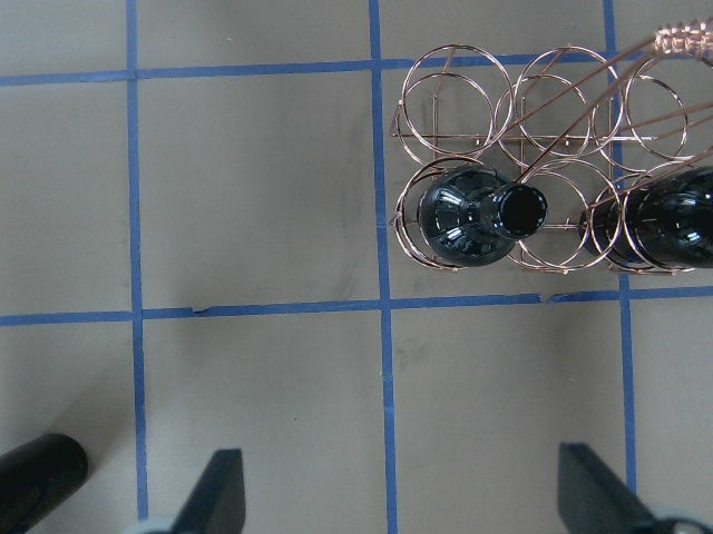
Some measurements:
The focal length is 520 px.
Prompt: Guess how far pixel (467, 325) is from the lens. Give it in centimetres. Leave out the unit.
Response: 51.0

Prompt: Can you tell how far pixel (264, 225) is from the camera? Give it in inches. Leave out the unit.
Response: 20.1

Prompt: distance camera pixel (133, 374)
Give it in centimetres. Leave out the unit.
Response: 50.9

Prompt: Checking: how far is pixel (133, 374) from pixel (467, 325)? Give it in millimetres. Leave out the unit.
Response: 332

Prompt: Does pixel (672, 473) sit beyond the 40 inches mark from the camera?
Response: no

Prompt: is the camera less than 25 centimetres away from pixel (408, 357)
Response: no

